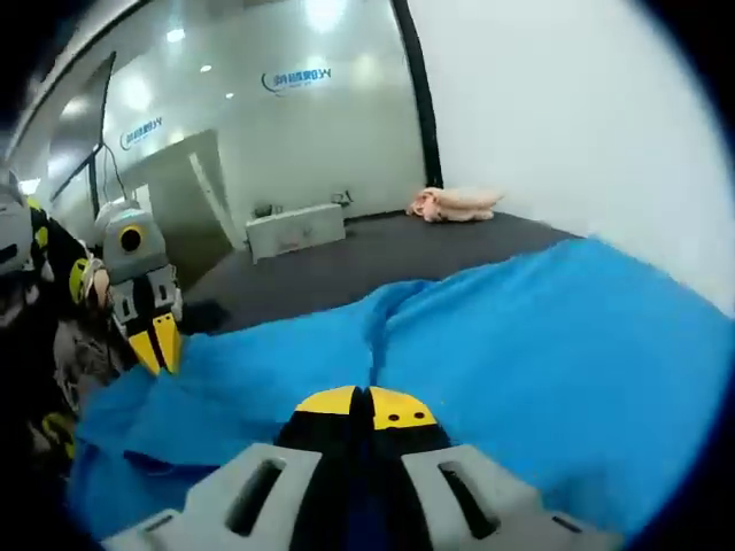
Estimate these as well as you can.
Ranking the spot at column 183, row 193 and the spot at column 240, row 428 by depth, the farther comes out as the spot at column 183, row 193.
Ranking the spot at column 372, row 326 and the spot at column 306, row 139 by depth, the farther comes out as the spot at column 306, row 139.
Ranking the spot at column 263, row 333 and the spot at column 343, row 251 by depth, the farther comes out as the spot at column 343, row 251.
The spot at column 176, row 364 sits 0.13 m from the camera.
Measured in 3D, the distance from the spot at column 183, row 193 to the spot at column 372, row 326 is 0.89 m.
A straight line from the spot at column 263, row 333 to the spot at column 176, row 364 would be 0.08 m long.
